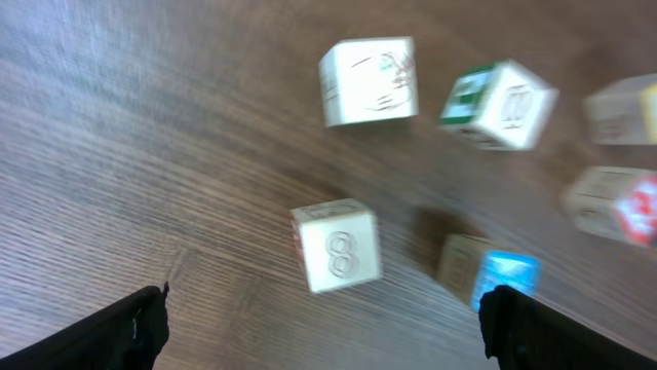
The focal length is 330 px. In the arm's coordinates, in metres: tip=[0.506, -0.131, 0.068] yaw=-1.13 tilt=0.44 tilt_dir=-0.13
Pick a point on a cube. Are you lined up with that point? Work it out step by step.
Cube: at (368, 65)
Going straight down, the gripper lands at: (289, 237)
Gap right in the picture ~ 0.029 m
Gap up in the picture ~ 0.080 m
Picture right, in the arm's axes = (cos(yaw), sin(yaw)) = (cos(-1.13), sin(-1.13)) = (0.427, -0.904)
Picture up, in the arm's axes = (-sin(yaw), cos(yaw)) = (0.904, 0.427)
Move = gap right * picture right + gap up * picture up = 0.029 * (0.427, -0.904) + 0.080 * (0.904, 0.427) = (0.085, 0.008) m
New position = tip + move = (0.506, -0.131) + (0.085, 0.008) = (0.591, -0.123) m
Length of the move = sqrt(0.085**2 + 0.008**2) = 0.085 m
Lined up (within 0.02 m)? 0.085 >= 0.02, so no
